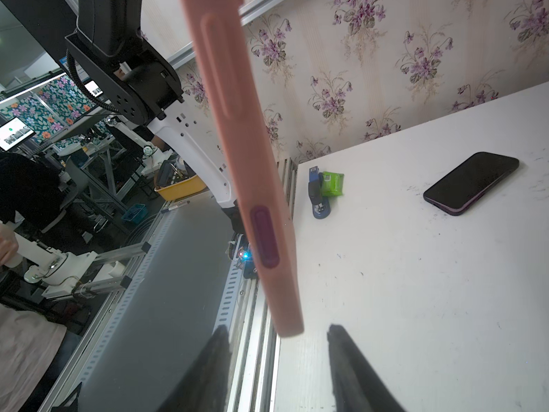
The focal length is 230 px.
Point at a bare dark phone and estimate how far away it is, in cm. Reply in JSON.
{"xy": [470, 184], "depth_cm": 42.3}
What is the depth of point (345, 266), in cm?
43.9
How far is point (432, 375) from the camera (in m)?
0.290
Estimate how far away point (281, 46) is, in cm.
59.7
